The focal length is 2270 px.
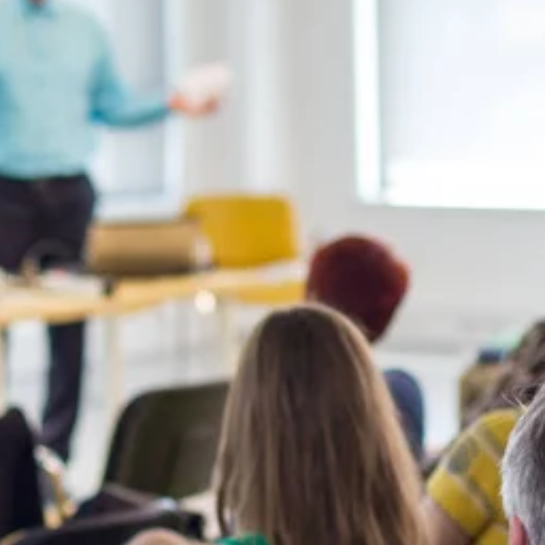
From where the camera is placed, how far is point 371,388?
9.31ft

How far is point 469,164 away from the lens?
1071 centimetres

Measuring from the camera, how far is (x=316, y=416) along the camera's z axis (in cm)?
278

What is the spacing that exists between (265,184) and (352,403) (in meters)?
7.98

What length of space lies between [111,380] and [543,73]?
373 cm

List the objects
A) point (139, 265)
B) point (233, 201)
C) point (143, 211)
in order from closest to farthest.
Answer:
point (139, 265), point (233, 201), point (143, 211)

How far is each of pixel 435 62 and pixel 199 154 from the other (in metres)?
1.19

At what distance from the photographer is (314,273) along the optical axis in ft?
14.0

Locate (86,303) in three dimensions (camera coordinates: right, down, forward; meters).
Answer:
(-0.55, 0.09, 6.70)

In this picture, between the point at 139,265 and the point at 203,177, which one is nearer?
the point at 139,265

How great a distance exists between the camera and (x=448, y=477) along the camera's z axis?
3164 mm

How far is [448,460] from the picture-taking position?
319cm

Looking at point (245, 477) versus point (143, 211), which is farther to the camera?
point (143, 211)

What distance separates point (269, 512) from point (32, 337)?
7.34 meters

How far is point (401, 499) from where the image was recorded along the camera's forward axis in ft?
9.16

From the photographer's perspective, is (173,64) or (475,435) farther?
(173,64)

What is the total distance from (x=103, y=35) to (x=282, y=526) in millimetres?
5696

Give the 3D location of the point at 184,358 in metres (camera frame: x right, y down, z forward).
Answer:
(-0.40, 0.39, 10.37)

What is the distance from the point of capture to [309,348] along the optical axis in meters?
2.83

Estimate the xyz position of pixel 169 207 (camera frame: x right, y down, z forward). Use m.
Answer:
(-0.48, -0.30, 10.66)

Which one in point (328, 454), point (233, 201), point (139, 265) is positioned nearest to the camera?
point (328, 454)

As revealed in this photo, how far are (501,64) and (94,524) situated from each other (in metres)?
7.23

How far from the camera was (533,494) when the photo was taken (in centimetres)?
177
